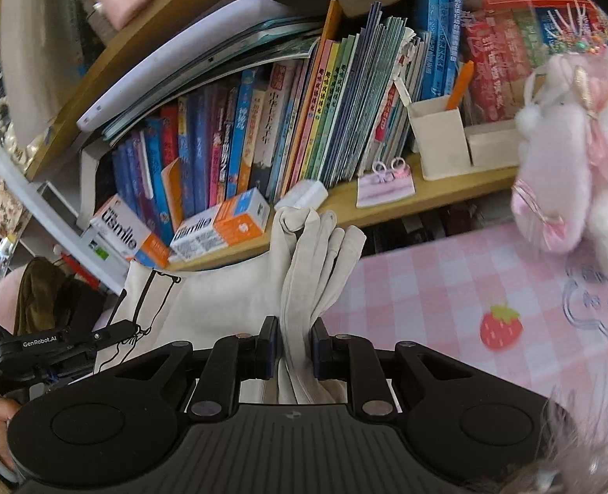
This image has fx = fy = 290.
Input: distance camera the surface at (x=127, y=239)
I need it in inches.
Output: Its depth is about 15.5in.
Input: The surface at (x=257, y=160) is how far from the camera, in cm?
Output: It's about 36.0cm away.
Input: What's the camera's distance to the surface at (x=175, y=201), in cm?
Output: Somewhere near 39.7cm.
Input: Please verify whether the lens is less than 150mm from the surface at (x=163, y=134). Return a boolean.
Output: false
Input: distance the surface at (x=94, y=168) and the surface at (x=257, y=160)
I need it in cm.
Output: Looks like 25.5cm.
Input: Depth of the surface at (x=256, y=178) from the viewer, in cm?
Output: About 37.9cm.
